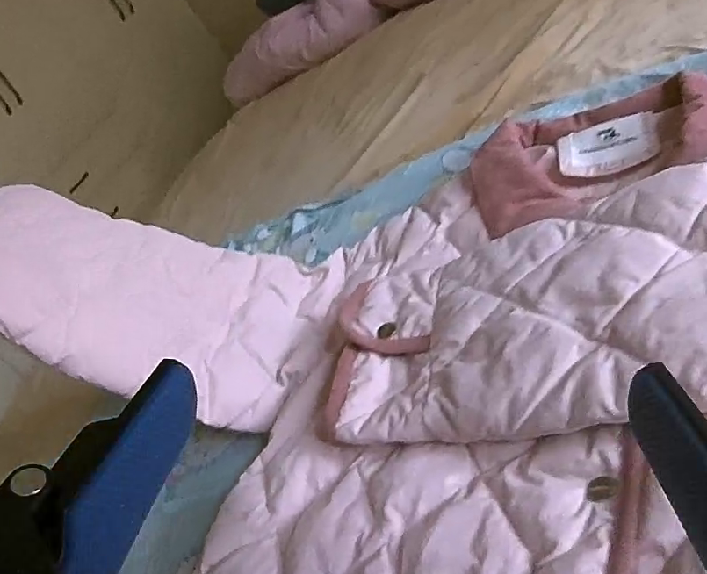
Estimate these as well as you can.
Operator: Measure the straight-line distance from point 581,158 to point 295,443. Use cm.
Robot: About 32.9 cm
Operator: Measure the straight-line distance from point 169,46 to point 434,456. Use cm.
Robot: About 271.1 cm
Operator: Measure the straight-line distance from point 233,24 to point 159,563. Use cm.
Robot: About 271.9 cm
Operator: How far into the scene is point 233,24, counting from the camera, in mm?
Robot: About 2556 mm
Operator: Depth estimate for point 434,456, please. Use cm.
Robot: About 31.7 cm
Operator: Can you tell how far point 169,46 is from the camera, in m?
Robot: About 2.462 m
